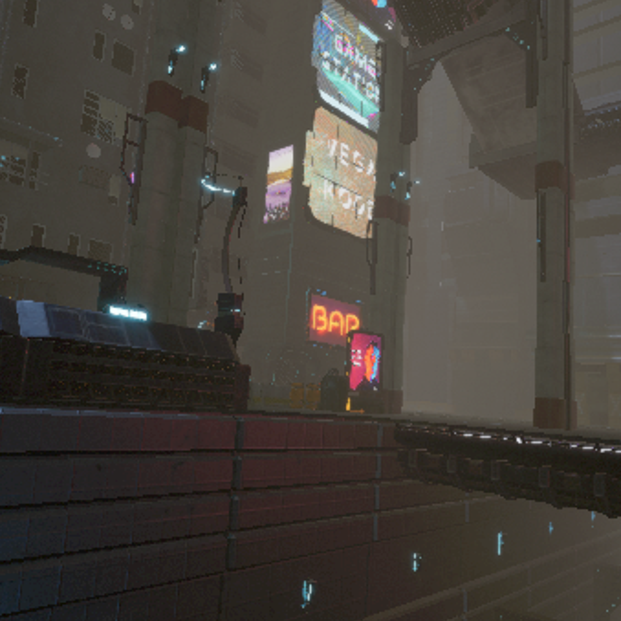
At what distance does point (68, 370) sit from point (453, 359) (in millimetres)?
50239

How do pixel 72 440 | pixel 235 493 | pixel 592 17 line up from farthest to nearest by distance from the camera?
1. pixel 592 17
2. pixel 235 493
3. pixel 72 440

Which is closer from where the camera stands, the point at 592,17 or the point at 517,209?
the point at 592,17

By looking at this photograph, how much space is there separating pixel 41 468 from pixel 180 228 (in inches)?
389

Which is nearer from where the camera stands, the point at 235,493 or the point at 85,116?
the point at 235,493

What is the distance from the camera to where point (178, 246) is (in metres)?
18.6

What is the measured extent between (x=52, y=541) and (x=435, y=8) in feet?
78.9

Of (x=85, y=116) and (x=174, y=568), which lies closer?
(x=174, y=568)

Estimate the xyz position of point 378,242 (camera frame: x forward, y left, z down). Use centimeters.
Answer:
(2761, -303, -317)

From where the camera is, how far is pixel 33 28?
2213 cm

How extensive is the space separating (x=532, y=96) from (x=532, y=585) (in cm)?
2145

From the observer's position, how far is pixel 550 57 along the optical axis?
23.9 metres

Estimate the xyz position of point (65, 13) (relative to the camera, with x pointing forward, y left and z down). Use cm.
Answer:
(2317, 1013, -1217)

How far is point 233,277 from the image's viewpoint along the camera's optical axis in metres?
32.2

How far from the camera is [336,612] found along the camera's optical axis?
17.2 m

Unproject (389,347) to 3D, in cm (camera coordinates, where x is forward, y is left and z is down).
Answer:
(2734, -349, 167)

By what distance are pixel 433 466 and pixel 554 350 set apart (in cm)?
703

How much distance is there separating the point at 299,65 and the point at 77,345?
86.9ft

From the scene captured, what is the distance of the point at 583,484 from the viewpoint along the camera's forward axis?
52.0ft

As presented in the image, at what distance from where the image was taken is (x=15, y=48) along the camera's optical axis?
2154 cm

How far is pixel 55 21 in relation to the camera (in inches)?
899

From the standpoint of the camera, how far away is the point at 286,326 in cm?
3070

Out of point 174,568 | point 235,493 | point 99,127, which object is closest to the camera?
point 174,568
